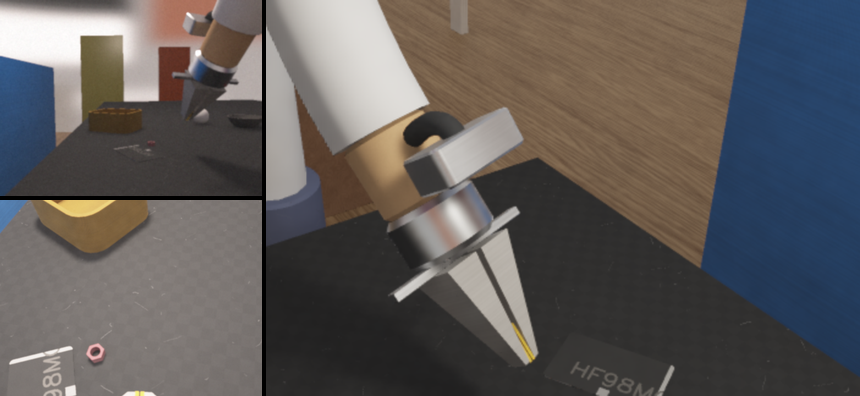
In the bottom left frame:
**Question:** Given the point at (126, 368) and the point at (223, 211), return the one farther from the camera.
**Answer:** The farther one is the point at (223, 211).

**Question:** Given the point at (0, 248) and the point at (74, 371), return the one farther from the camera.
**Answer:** The farther one is the point at (0, 248).

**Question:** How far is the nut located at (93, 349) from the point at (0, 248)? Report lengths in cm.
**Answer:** Just about 18.9 cm.

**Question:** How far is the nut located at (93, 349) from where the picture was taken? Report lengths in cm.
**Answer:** 21.0 cm, roughly.

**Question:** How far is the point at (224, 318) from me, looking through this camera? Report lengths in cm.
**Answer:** Close to 21.6 cm.

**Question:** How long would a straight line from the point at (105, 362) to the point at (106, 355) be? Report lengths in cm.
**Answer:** Roughly 0.6 cm in a straight line.

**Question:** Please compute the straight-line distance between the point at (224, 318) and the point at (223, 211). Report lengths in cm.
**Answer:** I get 15.2 cm.

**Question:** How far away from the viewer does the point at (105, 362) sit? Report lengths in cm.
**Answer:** 20.5 cm from the camera.

